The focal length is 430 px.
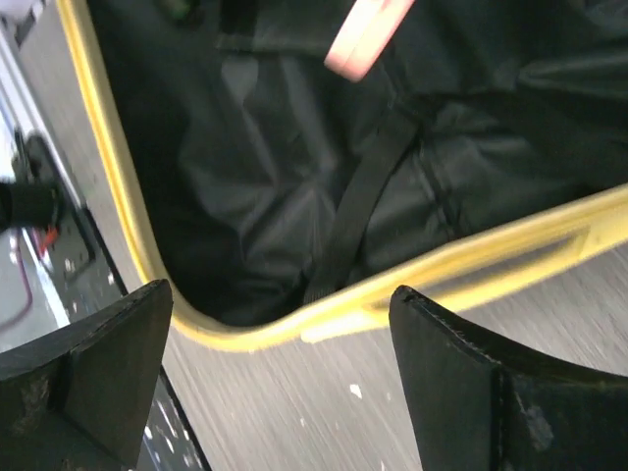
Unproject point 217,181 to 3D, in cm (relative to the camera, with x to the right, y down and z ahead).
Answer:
(-8.3, -4.7, 36.0)

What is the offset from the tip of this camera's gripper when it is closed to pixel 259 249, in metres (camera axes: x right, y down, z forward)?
(-0.034, -0.008, 0.211)

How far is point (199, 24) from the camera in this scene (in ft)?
1.22

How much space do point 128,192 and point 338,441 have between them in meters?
0.27

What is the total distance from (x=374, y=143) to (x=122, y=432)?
0.818 feet

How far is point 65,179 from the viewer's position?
510 millimetres

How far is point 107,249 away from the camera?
483 mm

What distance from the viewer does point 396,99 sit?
1.063 ft

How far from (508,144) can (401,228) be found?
0.08m

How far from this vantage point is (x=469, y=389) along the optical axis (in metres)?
0.09

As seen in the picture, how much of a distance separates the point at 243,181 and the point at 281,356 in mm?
162

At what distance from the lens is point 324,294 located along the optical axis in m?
0.29

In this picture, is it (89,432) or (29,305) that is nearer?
(89,432)

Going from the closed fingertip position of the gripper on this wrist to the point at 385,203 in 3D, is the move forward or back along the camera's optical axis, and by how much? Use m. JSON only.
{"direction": "forward", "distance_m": 0.141}

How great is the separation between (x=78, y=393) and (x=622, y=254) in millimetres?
307

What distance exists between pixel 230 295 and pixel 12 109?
477mm

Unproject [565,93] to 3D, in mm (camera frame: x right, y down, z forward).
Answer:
(145, -82, 253)

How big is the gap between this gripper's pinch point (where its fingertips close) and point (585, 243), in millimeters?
138

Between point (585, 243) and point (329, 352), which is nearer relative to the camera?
point (585, 243)

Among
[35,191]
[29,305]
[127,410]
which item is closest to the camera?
[127,410]

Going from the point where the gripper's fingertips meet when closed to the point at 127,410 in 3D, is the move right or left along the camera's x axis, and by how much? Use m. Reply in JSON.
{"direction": "left", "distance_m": 0.035}

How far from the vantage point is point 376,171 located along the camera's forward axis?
11.62 inches

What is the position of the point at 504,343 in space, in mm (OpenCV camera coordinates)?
(41, 23, 93)

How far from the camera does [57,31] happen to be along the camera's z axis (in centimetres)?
51.6

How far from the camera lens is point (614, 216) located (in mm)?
180

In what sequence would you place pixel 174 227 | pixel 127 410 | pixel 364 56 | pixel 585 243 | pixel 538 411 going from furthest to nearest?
pixel 174 227 → pixel 585 243 → pixel 364 56 → pixel 127 410 → pixel 538 411

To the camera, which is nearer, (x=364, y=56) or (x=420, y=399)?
(x=420, y=399)
